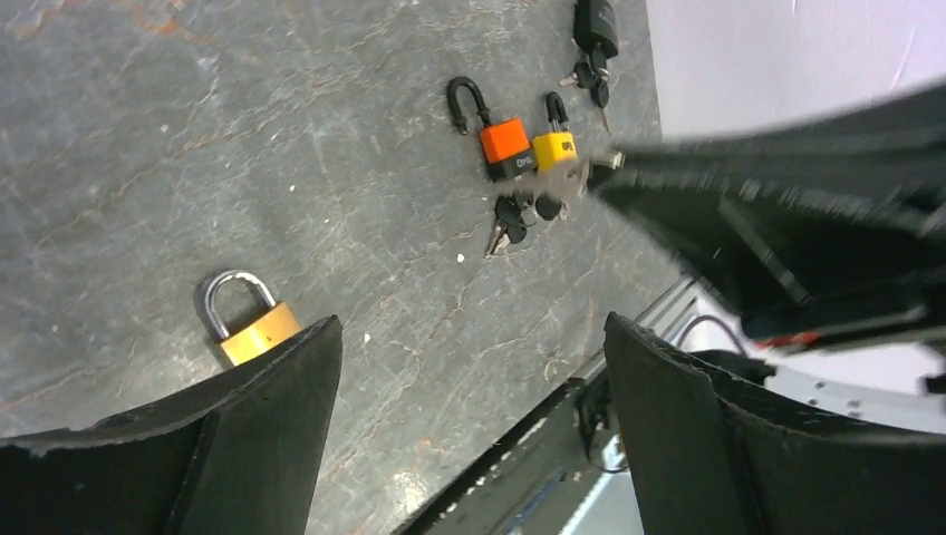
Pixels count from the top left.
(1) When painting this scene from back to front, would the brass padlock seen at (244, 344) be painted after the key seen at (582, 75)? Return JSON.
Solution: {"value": "yes"}
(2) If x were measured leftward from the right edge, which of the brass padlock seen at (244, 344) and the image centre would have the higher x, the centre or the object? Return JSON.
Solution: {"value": "the object"}
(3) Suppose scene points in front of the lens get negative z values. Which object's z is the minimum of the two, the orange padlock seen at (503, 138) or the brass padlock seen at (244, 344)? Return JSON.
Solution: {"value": "the orange padlock"}
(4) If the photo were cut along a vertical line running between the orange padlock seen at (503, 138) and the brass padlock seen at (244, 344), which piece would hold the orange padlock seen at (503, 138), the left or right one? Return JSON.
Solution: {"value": "right"}
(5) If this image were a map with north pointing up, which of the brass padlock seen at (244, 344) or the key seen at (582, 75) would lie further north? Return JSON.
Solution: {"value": "the key"}
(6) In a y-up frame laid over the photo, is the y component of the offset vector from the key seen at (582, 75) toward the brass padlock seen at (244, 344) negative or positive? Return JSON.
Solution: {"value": "negative"}
